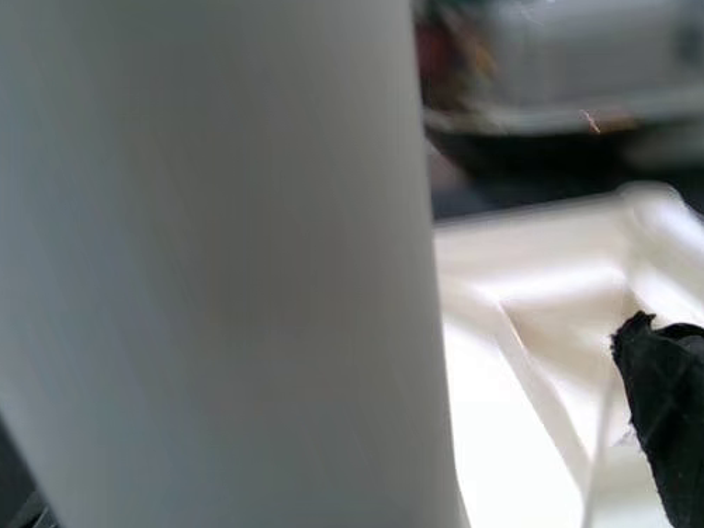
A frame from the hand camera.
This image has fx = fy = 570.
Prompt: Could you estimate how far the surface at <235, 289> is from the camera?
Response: 47 mm

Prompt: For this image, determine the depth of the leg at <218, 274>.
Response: 46 mm

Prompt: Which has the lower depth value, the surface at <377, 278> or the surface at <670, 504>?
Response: The surface at <377, 278>

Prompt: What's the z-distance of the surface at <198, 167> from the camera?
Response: 42 mm

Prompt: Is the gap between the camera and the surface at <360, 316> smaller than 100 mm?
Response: Yep

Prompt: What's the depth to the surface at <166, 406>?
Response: 49 mm

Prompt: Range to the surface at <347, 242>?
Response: 49 mm

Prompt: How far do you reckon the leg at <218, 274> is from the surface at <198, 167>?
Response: 9 mm

